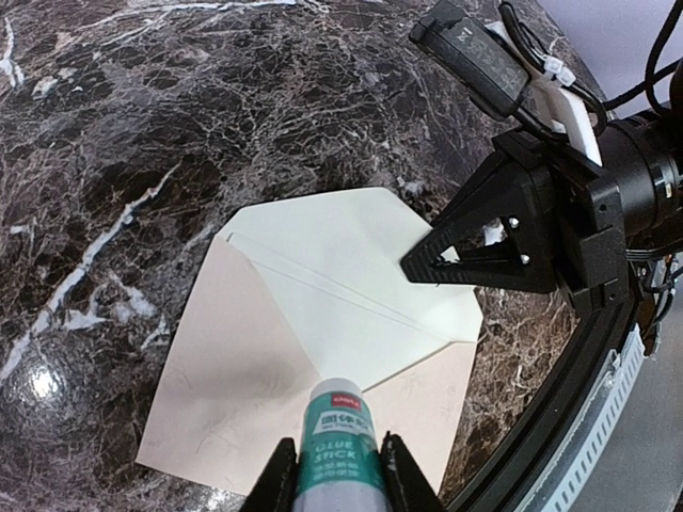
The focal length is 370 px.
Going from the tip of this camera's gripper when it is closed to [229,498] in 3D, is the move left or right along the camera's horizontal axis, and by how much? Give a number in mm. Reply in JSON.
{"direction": "left", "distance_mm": 50}

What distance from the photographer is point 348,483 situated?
6.7 centimetres

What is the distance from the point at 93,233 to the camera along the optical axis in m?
0.143

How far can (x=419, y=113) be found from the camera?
23.0 centimetres

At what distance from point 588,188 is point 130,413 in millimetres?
205

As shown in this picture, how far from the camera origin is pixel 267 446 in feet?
0.493

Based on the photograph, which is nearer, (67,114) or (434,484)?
(67,114)

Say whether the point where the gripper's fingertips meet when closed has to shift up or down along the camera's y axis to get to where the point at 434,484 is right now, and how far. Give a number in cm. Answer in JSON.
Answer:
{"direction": "down", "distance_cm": 7.6}

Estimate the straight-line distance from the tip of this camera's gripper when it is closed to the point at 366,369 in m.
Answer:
0.085

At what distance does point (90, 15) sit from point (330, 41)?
16.0 cm

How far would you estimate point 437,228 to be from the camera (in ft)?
0.575

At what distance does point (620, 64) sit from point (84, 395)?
0.723m

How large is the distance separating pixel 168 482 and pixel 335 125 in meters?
0.205

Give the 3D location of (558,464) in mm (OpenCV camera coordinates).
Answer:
(174, 159, 213)

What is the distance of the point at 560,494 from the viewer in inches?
8.25

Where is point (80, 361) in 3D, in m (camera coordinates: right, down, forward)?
(-0.110, 0.045, 0.130)

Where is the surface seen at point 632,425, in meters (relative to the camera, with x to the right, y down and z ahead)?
(0.316, 0.177, 0.267)

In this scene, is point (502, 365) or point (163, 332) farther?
point (502, 365)

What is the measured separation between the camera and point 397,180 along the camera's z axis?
0.688 ft

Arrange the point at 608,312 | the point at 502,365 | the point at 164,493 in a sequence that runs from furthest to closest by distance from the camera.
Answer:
the point at 608,312 → the point at 502,365 → the point at 164,493

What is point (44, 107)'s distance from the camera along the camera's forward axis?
14.1 cm

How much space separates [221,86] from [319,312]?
0.132 meters

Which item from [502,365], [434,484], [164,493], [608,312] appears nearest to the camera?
[164,493]

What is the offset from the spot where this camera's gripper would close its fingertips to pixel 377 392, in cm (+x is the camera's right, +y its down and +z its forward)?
(2.0, 1.4, 8.4)

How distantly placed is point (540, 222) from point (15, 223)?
0.241 metres

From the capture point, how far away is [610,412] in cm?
25.1

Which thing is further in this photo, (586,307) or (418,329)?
(418,329)
